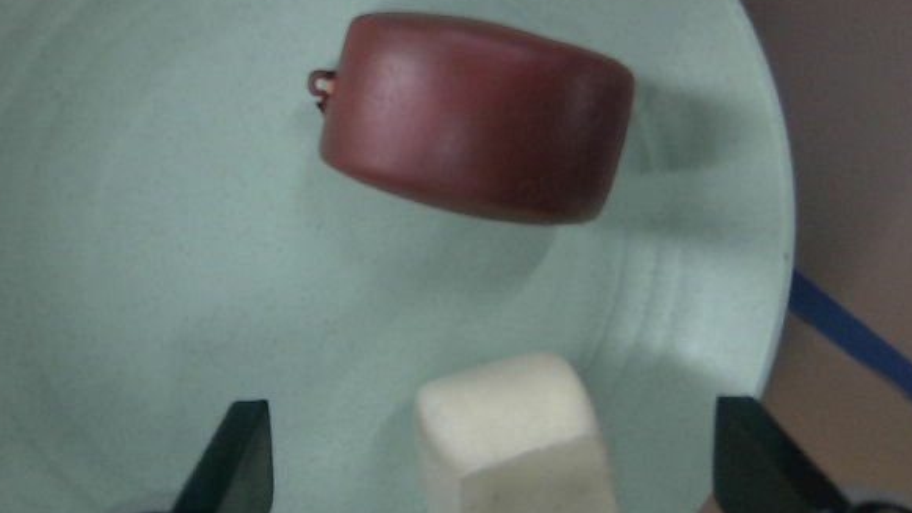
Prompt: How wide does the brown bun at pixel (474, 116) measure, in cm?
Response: 3.5 centimetres.

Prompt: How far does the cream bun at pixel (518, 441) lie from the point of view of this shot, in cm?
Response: 13.9 centimetres.

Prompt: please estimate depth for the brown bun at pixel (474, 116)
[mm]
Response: 129 millimetres.

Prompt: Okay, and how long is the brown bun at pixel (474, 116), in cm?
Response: 6.3 centimetres.

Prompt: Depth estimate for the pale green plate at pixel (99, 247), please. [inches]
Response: 5.9 inches.

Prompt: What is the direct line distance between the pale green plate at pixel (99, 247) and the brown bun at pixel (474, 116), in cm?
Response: 8.4 centimetres.

